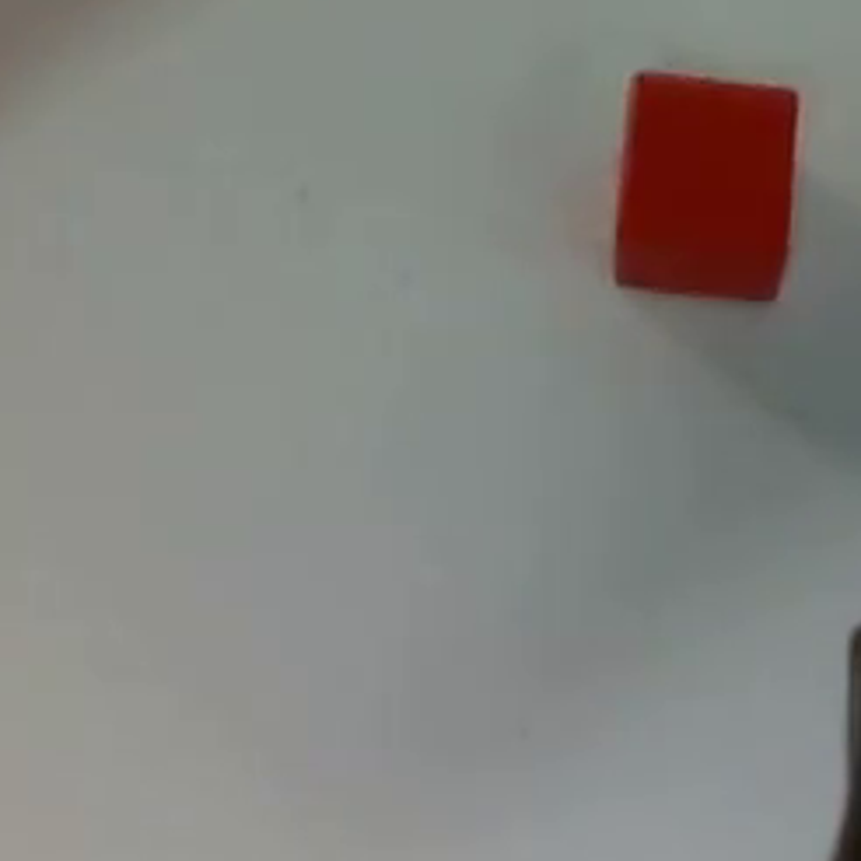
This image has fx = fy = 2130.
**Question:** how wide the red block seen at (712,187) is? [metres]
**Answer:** ~0.028 m

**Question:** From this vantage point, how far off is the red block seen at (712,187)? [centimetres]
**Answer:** ~34.5 cm

